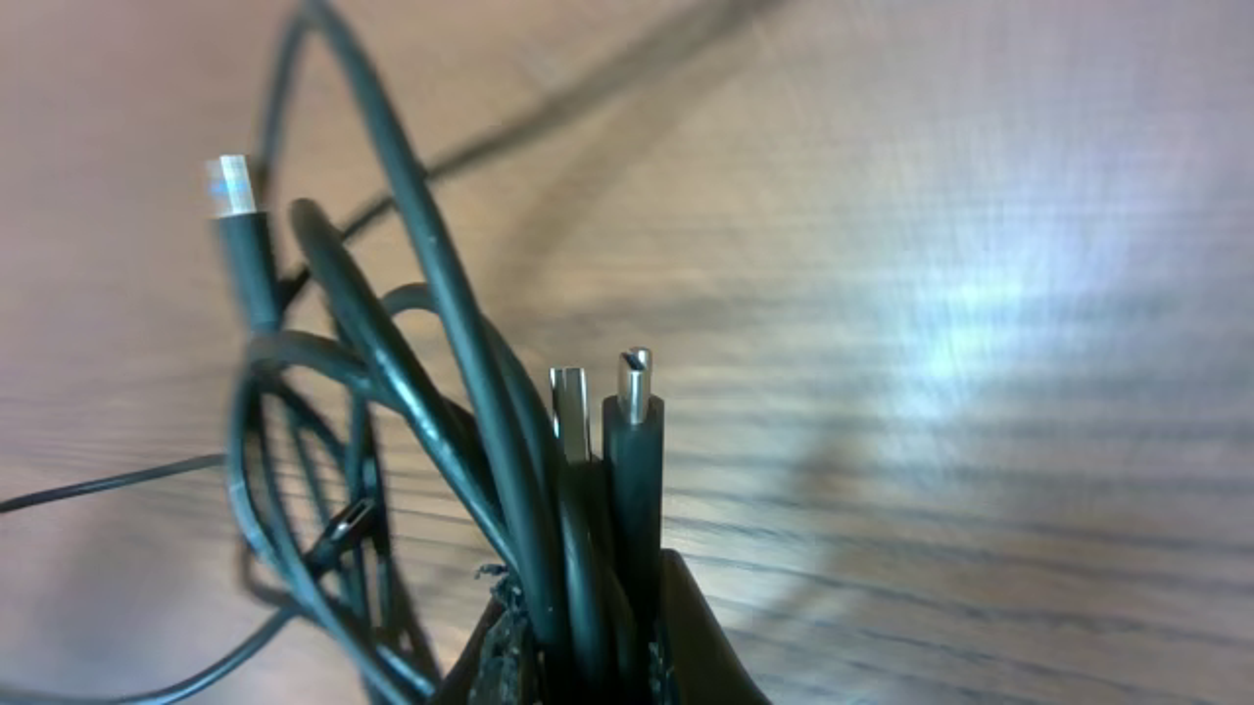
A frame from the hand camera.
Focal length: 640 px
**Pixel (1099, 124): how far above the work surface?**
0 mm.

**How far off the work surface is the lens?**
175 mm.

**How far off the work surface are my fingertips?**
90 mm.

